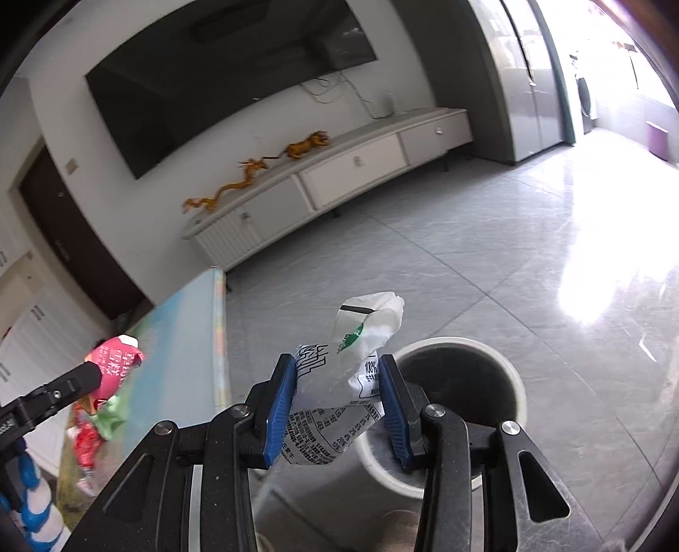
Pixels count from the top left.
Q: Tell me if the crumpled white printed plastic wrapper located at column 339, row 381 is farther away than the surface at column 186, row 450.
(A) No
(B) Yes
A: B
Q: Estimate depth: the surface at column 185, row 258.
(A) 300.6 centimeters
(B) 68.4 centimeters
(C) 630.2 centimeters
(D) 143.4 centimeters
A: D
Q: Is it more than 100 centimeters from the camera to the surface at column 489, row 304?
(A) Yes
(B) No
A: B
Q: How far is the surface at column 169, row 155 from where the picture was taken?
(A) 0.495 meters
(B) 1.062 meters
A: B
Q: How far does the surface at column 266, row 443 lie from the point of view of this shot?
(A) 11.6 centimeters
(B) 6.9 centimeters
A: B
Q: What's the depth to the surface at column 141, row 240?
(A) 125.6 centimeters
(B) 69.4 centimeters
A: A
